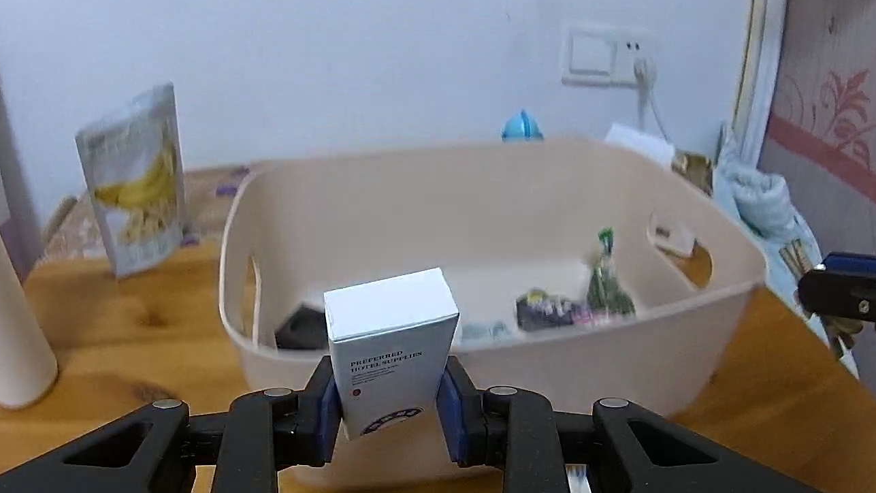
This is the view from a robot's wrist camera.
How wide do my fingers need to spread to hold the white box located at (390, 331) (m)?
About 0.029 m across.

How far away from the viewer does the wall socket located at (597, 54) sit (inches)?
I'd say 26.3 in.

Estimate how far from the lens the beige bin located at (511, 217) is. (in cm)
39.7 cm from the camera.

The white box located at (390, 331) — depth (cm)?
About 11.4 cm.

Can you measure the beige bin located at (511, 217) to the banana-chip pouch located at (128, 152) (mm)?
Somewhere around 333 mm.

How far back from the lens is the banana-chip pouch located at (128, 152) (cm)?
Maybe 40.1 cm.

